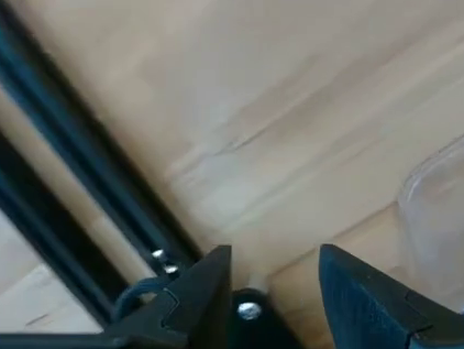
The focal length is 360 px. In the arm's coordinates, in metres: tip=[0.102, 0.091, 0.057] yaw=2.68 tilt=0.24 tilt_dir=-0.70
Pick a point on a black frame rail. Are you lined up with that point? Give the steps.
Black frame rail: pixel (33, 80)
Going straight down, the gripper lands at: (302, 195)
Gap right in the image ≈ -0.132 m
Gap up in the image ≈ 0.057 m
Image right, in the arm's axes = (cos(yaw), sin(yaw)) = (cos(2.68), sin(2.68)) = (-0.895, 0.445)
Image up, in the arm's axes = (-sin(yaw), cos(yaw)) = (-0.445, -0.895)
Move = gap right * image right + gap up * image up = -0.132 * (-0.895, 0.445) + 0.057 * (-0.445, -0.895) = (0.093, -0.110) m
Goal = tip + move = (0.102, 0.091) + (0.093, -0.110) = (0.195, -0.019) m
Length of the move = sqrt(0.093^2 + (-0.110)^2) = 0.144 m
Lined up (within 0.02 m)? 0.144 >= 0.02, so no
